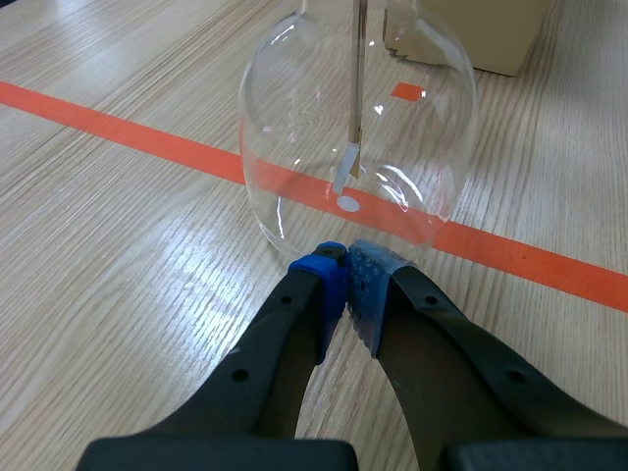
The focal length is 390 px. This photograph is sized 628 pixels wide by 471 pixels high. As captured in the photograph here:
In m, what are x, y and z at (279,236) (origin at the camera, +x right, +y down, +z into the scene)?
(-0.019, -0.003, 0.189)

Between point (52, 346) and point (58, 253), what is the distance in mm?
50

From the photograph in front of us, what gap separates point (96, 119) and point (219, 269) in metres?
0.154

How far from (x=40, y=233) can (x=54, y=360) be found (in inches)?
2.95

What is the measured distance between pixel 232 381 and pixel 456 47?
0.908ft

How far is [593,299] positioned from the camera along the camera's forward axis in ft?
0.545

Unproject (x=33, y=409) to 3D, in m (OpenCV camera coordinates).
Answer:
(-0.109, 0.064, 0.146)

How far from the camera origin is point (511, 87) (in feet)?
0.855

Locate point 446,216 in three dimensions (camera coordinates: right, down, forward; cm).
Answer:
(6.5, -1.4, 19.5)

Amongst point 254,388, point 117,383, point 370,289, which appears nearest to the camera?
point 254,388

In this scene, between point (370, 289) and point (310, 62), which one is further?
point (310, 62)

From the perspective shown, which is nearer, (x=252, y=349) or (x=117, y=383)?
(x=252, y=349)

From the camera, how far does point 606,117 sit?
0.240m

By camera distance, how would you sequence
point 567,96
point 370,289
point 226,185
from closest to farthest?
point 370,289 → point 226,185 → point 567,96

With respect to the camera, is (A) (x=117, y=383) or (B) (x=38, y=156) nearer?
(A) (x=117, y=383)

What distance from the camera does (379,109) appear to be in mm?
249

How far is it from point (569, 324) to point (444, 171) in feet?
0.325

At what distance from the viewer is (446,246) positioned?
0.606ft

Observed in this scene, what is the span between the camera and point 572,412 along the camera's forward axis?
2.71 inches

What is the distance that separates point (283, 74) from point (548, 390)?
25.8cm

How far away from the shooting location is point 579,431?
64 millimetres

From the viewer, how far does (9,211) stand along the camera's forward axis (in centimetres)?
20.6

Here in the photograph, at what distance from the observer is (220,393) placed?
7.5 centimetres
